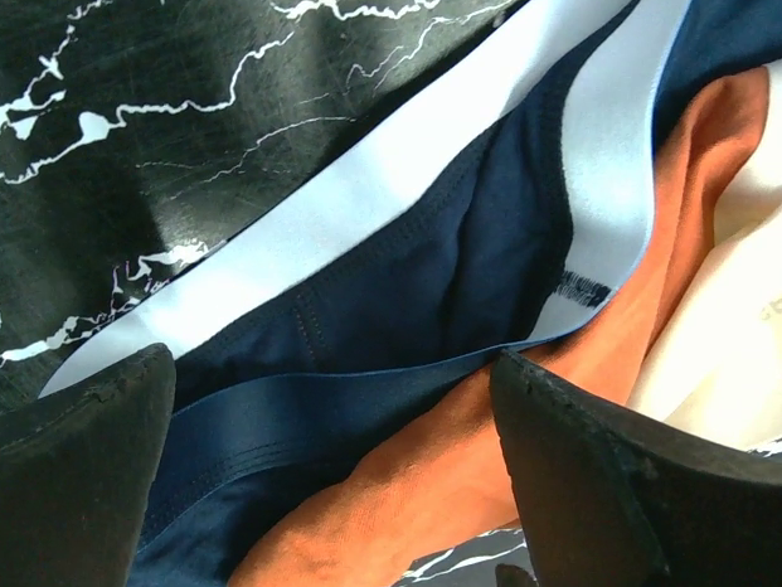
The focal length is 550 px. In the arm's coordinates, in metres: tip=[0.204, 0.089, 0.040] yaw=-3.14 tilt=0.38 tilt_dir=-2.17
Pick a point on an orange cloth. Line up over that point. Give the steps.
Orange cloth: pixel (425, 495)
Where the gripper would land: (313, 308)
Gap right in the picture ≈ 0.025 m
Gap up in the picture ≈ -0.043 m
Picture right, in the arm's axes = (cos(yaw), sin(yaw)) = (cos(-3.14), sin(-3.14)) = (-1.000, -0.002)
Picture up, in the arm's axes = (-sin(yaw), cos(yaw)) = (0.002, -1.000)
Move = gap right × picture right + gap up × picture up = 0.025 × (-1.000, -0.002) + (-0.043) × (0.002, -1.000) = (-0.025, 0.043) m
New position = tip + move = (0.204, 0.089) + (-0.025, 0.043) = (0.179, 0.132) m
Distance to move = √((-0.025)² + 0.043²) = 0.050 m
Lined up already (within 0.02 m)? 0.050 ≥ 0.02, so no
